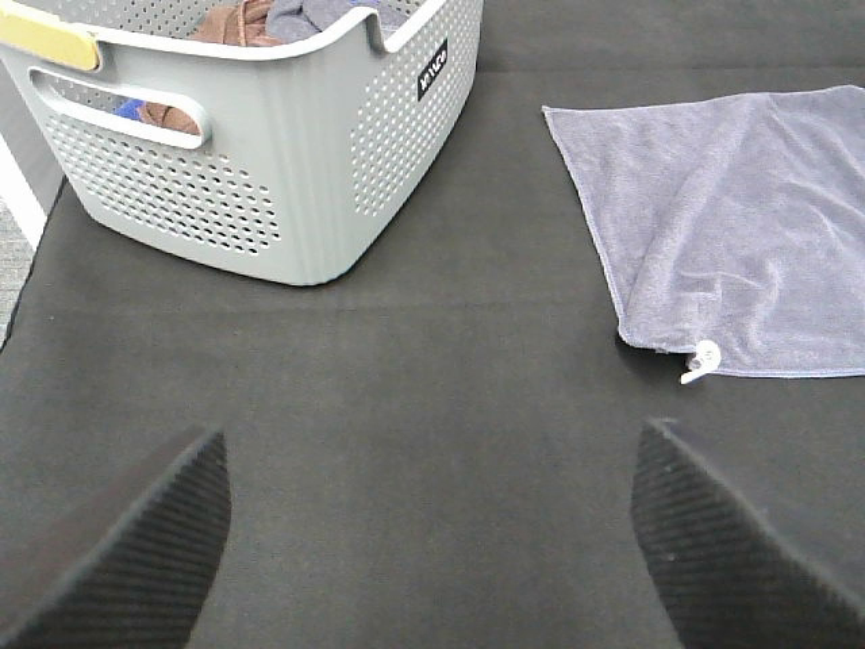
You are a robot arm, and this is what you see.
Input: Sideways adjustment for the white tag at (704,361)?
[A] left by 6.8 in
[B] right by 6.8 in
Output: B
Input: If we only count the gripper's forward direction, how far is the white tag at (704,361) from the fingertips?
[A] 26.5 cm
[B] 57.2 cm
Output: A
